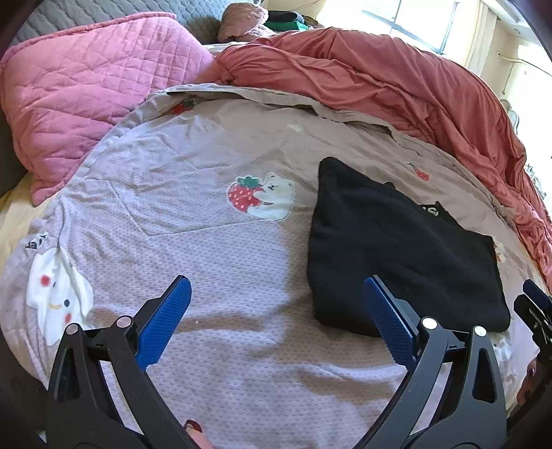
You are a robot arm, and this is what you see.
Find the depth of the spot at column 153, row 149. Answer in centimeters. It's about 30.5 cm away.
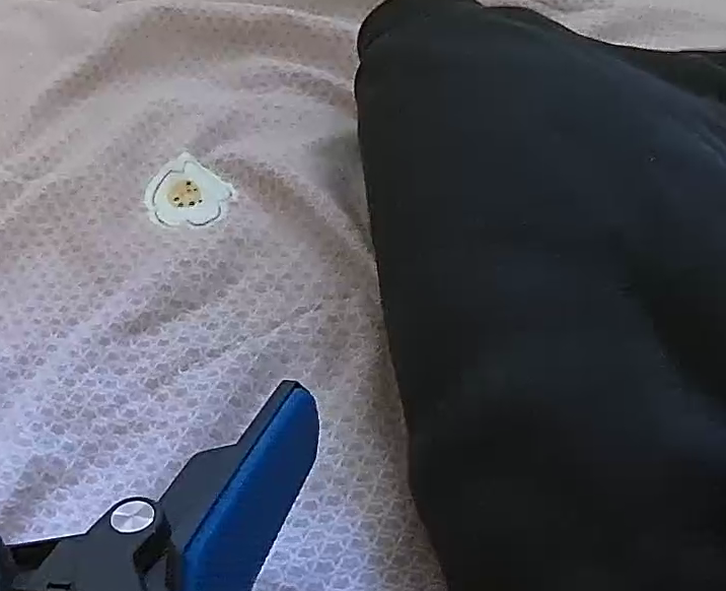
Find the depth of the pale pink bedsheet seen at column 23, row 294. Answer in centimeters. It's about 17.8 cm away.
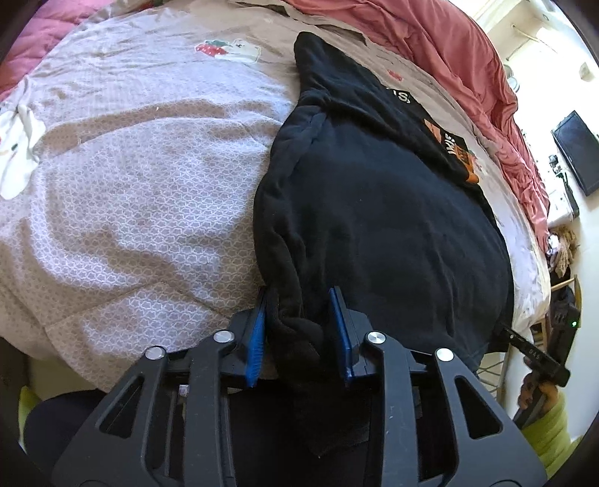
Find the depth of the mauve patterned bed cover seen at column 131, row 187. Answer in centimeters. It's about 10.3 cm away.
